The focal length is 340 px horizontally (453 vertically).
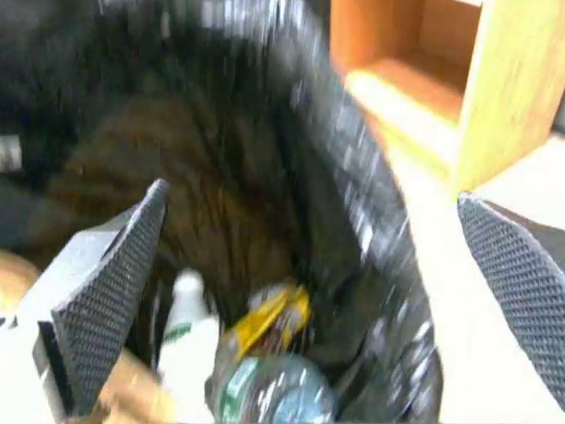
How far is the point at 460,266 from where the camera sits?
495mm

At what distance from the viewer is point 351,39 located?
2.495ft

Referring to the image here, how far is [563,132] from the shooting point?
25.88 inches

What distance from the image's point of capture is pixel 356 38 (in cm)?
76.4

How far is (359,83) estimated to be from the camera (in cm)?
77.6

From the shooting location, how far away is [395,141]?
678mm

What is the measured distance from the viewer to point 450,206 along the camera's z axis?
571 mm
